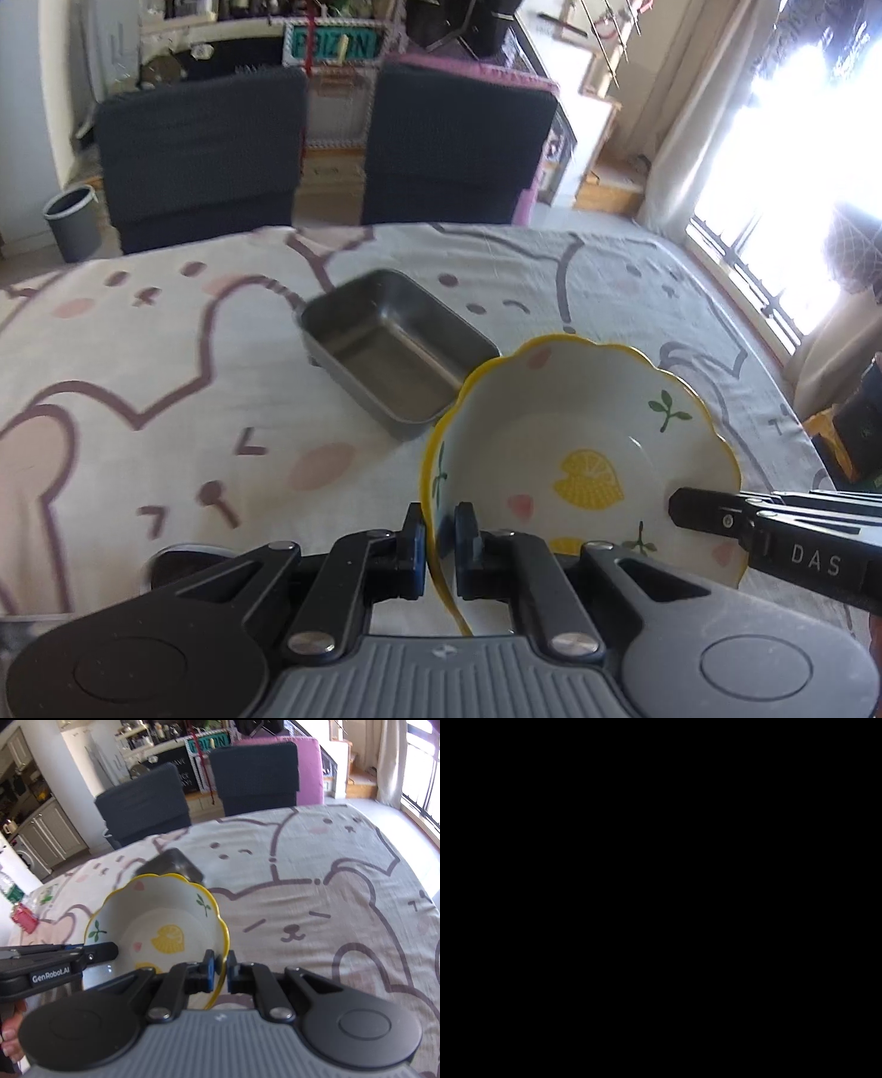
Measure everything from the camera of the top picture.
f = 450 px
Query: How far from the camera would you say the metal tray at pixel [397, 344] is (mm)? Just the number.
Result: 380
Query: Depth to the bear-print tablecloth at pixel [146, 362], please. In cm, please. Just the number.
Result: 31.7
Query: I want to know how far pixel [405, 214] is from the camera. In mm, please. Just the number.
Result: 1025
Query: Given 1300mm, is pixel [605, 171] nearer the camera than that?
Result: No.
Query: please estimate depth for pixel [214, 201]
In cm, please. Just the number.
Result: 74.6
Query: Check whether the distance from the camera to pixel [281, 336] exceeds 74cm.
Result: No.
